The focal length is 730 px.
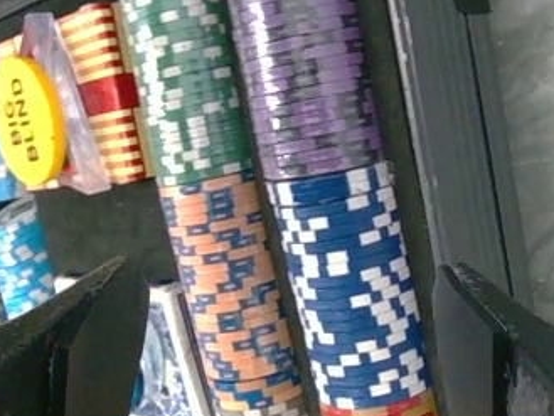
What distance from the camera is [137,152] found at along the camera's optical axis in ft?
0.879

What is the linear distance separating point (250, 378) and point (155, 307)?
0.059 metres

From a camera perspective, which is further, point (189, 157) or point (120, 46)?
point (120, 46)

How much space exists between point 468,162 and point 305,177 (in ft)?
0.153

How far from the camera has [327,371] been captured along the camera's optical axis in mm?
212

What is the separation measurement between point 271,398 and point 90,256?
12.0 centimetres

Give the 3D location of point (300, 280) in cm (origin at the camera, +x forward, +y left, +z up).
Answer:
(20.9, -0.7, -2.1)

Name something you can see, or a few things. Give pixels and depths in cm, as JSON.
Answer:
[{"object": "yellow button", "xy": [26, 118], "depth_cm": 28.1}]

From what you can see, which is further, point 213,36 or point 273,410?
point 273,410

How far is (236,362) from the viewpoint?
244 millimetres

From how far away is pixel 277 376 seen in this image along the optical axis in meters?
0.244

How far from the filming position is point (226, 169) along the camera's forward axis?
232 millimetres

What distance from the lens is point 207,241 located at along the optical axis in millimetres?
236

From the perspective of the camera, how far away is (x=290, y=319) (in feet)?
0.793

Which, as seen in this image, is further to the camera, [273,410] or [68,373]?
[273,410]

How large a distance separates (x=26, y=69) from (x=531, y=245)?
0.624ft

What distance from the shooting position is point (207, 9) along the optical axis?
0.225 m

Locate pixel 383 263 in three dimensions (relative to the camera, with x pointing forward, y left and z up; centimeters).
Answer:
(20.0, -2.9, -1.5)
